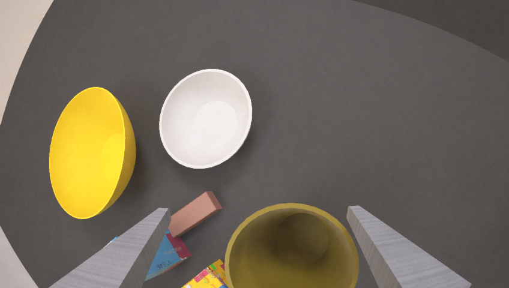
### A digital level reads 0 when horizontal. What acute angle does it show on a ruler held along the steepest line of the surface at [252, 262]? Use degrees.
83 degrees

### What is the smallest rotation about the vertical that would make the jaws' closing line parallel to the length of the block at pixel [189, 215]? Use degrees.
33 degrees

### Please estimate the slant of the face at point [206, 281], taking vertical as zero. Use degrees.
90 degrees

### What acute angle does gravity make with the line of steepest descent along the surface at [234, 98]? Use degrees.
45 degrees

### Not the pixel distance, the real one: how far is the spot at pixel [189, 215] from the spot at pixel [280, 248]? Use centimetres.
10 centimetres

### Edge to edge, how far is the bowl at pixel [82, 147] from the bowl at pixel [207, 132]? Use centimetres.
3 centimetres

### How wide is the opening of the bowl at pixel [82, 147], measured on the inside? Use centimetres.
15 centimetres

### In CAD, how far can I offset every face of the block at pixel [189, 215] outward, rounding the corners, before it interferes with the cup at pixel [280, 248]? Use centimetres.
6 centimetres

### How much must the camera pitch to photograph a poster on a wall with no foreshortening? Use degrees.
72 degrees

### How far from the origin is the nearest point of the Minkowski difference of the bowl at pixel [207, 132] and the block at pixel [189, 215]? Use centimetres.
3 centimetres

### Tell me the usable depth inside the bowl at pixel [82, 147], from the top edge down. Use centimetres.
6 centimetres

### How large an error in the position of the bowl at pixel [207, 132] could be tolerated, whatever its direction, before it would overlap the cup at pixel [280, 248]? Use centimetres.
7 centimetres

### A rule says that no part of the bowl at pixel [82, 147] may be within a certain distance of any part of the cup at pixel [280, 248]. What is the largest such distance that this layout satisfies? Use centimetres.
14 centimetres

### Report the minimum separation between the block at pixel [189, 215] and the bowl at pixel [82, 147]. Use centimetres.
6 centimetres

